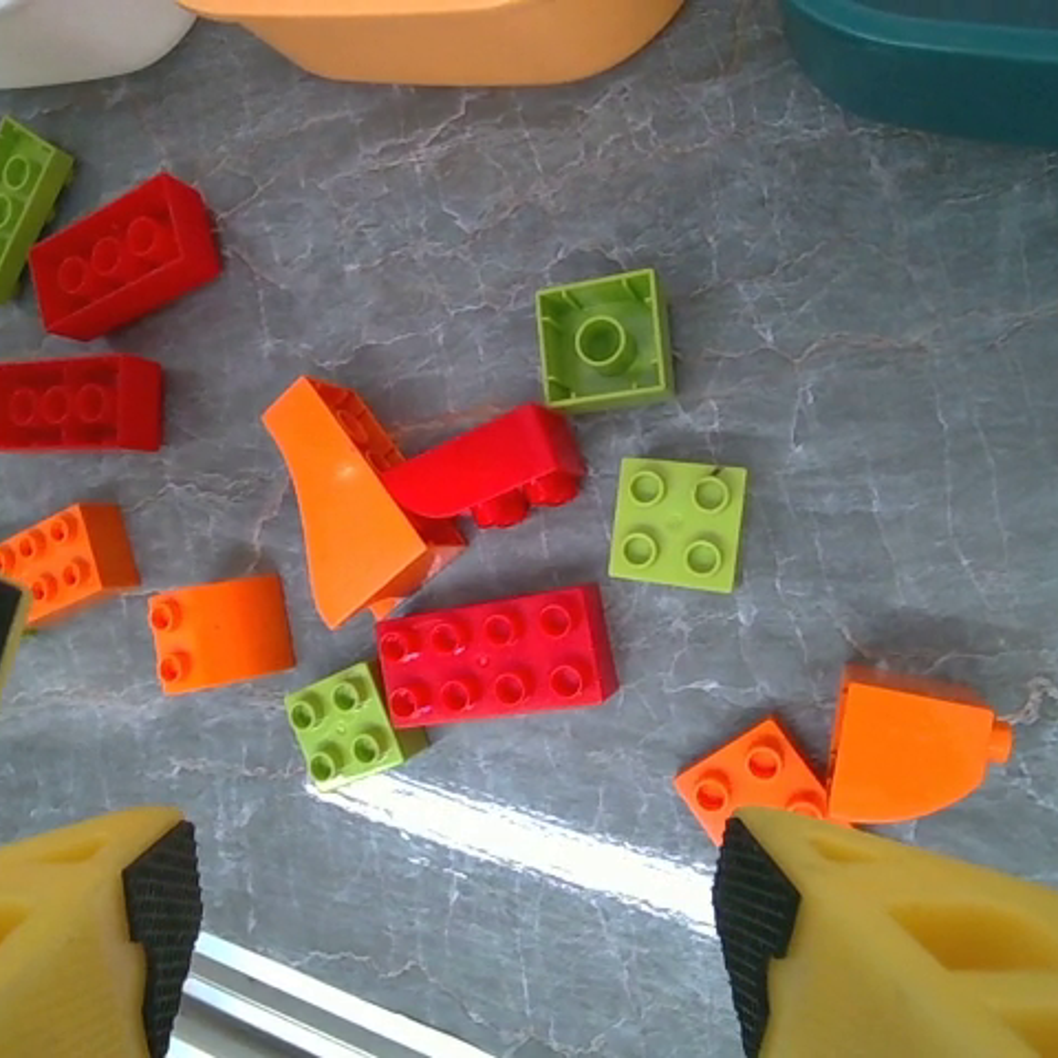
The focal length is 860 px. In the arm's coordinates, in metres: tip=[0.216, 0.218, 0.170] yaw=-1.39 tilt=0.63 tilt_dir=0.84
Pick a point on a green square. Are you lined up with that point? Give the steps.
Green square: pixel (349, 724)
Where the gripper would land if lowered straight down: (688, 668)
Gap right in the picture ≈ -0.094 m
Gap up in the picture ≈ -0.019 m
Picture right, in the arm's axes = (cos(yaw), sin(yaw)) = (cos(-1.39), sin(-1.39)) = (0.180, -0.984)
Picture up, in the arm's axes = (-sin(yaw), cos(yaw)) = (0.984, 0.180)
Move = gap right × picture right + gap up × picture up = -0.094 × (0.180, -0.984) + (-0.019) × (0.984, 0.180) = (-0.036, 0.089) m
Target = tip + move = (0.216, 0.218) + (-0.036, 0.089) = (0.180, 0.307) m
Distance to move = √((-0.036)² + 0.089²) = 0.096 m
Lined up (within 0.02 m)? 0.096 ≥ 0.02, so no
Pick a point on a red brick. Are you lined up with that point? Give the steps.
Red brick: pixel (497, 657)
Where the gripper would land if lowered straight down: (688, 668)
Gap right in the picture ≈ -0.048 m
Gap up in the picture ≈ 0.003 m
Picture right, in the arm's axes = (cos(yaw), sin(yaw)) = (cos(-1.39), sin(-1.39)) = (0.180, -0.984)
Picture up, in the arm's axes = (-sin(yaw), cos(yaw)) = (0.984, 0.180)
Move = gap right × picture right + gap up × picture up = -0.048 × (0.180, -0.984) + 0.003 × (0.984, 0.180) = (-0.006, 0.048) m
Target = tip + move = (0.216, 0.218) + (-0.006, 0.048) = (0.210, 0.266) m
Distance to move = √((-0.006)² + 0.048²) = 0.048 m
Lined up (within 0.02 m)? 0.048 ≥ 0.02, so no
